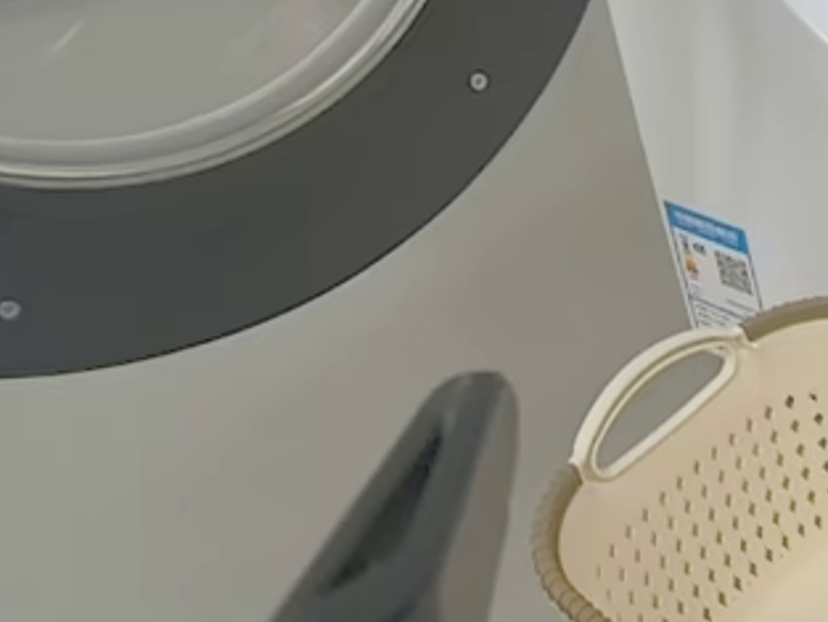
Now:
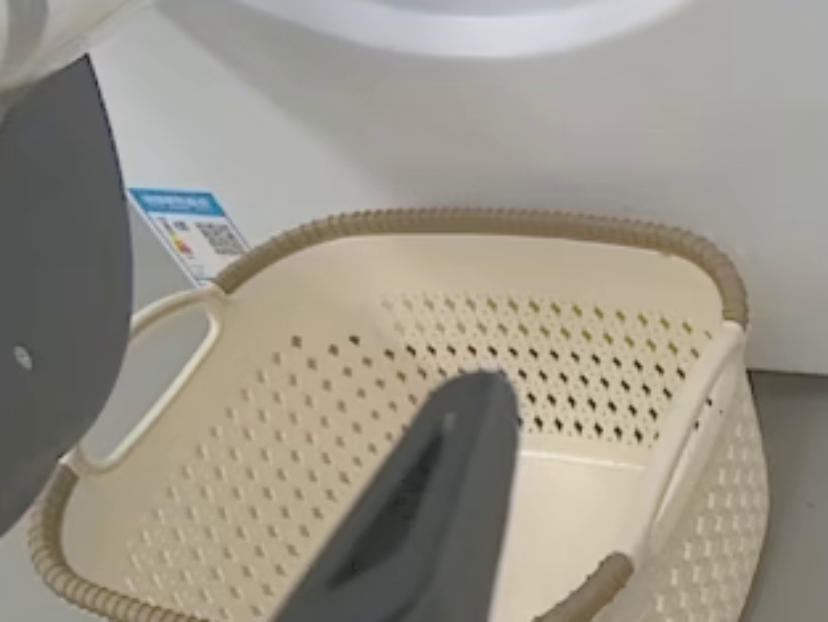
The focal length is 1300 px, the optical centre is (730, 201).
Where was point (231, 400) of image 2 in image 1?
[721, 440]
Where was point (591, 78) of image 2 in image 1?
out of view
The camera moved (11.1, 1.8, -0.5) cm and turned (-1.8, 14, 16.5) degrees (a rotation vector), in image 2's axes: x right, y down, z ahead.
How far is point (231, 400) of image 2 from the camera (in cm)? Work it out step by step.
In image 1: (721, 440)
Lens distortion: small
Without the rotation = (721, 440) rotated by (1.8, -14, -16.5) degrees = (467, 443)
Disparity in x = 467 − 231 = 236 px
Pixels from centre = 467 − 730 = -263 px
Depth = (focal length × move right − pixels from centre × move ahead) ÷ disparity = (1300 × 11.1 − (-263) × (-0.5)) ÷ 236 = (14430 − 131.5) ÷ 236 = 14298.5 ÷ 236 = 60.6 cm
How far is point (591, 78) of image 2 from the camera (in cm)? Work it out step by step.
In image 1: out of view, so can't triangulate
Depth by eye ≈ 52.4 cm
